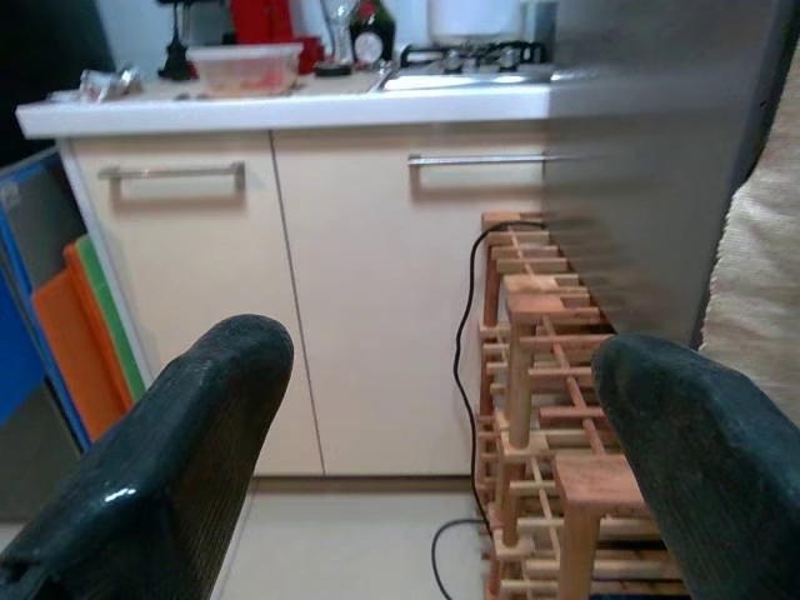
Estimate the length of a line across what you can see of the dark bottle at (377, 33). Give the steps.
Actual size ≈ 9.1 cm
Endpoints: (350, 33), (395, 33)
Size in pixels = 395 - 350 = 45 px
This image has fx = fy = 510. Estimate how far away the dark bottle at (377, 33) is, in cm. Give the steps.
Distance = focal length · actual size / size in pixels = 510 · 9.1 / 45 = 103.1 cm
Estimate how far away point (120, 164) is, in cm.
71.0
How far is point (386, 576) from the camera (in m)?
0.91
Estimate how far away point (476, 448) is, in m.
0.92
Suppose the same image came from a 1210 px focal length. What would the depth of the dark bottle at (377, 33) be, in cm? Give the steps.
Distance = focal length · actual size / size in pixels = 1210 · 9.1 / 45 = 244.7 cm
